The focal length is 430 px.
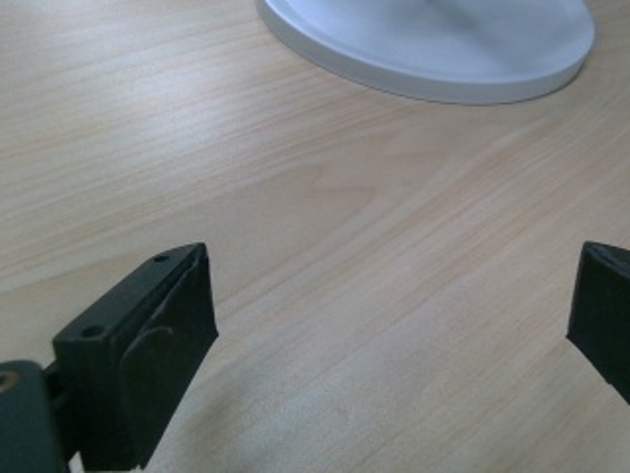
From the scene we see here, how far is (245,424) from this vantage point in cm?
11.5

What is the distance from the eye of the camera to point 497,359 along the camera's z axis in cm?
12.8

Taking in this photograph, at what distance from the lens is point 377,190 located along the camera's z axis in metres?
0.167

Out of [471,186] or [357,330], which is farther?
[471,186]

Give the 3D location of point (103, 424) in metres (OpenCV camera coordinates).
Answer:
(-0.030, 0.027, 0.064)

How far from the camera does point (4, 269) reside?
14.0cm

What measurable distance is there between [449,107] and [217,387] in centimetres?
16.2

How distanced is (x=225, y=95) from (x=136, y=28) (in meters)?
0.071

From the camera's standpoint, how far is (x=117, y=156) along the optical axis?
0.559 ft

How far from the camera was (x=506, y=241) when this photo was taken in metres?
0.156

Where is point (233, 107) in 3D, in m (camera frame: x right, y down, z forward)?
(-0.036, -0.057, 0.192)

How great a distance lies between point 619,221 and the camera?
0.543 ft

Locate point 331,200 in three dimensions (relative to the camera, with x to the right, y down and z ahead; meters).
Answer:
(0.007, -0.014, 0.163)

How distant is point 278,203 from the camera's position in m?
0.160

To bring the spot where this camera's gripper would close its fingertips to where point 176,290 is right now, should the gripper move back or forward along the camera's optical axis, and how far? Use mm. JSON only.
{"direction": "back", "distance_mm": 34}

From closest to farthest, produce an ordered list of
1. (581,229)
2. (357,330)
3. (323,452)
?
(323,452), (357,330), (581,229)

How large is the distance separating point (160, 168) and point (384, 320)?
0.102 meters

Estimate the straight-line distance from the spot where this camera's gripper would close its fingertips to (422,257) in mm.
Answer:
42

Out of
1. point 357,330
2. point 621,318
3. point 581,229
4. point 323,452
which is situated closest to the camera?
point 621,318

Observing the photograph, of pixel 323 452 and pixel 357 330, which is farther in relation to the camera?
pixel 357 330

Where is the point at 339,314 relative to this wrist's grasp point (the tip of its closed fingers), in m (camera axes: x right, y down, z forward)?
(-0.011, 0.017, 0.023)

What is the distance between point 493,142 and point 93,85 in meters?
0.180

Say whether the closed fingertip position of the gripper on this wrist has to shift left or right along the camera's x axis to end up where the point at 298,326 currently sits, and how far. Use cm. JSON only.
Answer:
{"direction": "left", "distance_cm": 2.4}

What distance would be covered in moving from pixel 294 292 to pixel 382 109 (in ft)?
0.344

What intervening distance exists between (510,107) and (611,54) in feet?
0.343

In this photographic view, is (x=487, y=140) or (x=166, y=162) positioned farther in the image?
(x=487, y=140)

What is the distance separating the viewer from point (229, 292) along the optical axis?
0.138m
